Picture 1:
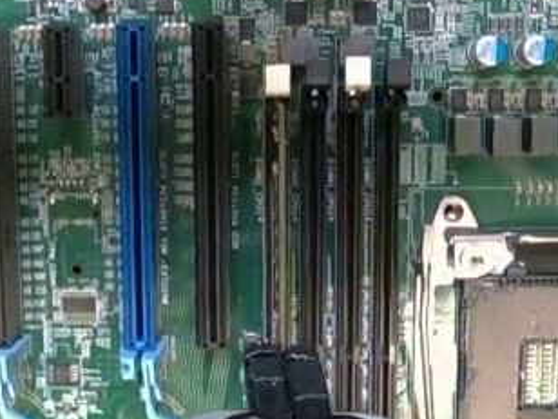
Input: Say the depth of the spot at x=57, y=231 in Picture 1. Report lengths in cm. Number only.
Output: 20.2
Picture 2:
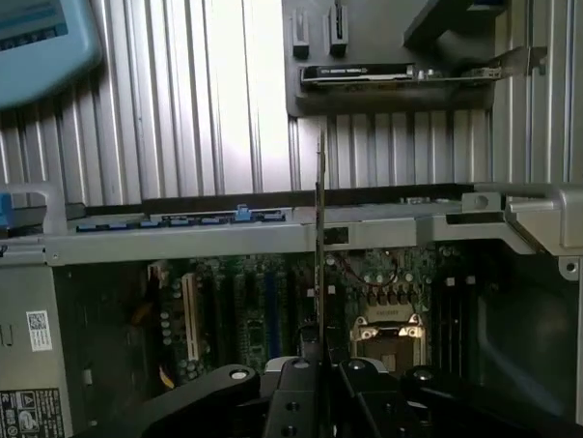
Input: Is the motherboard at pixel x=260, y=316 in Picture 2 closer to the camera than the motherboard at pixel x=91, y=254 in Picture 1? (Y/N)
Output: N.
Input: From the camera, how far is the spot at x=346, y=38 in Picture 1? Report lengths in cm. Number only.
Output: 19.2
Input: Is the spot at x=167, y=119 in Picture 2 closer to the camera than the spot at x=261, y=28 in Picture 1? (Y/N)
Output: N.
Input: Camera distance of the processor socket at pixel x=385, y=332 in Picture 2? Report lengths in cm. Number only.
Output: 38.3
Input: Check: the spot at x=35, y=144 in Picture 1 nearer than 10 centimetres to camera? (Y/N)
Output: N.
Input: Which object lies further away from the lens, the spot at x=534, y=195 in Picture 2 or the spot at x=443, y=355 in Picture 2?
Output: spot at x=443, y=355 in Picture 2
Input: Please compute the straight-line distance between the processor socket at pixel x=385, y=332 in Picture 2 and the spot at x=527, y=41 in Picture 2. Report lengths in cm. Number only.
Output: 32.3
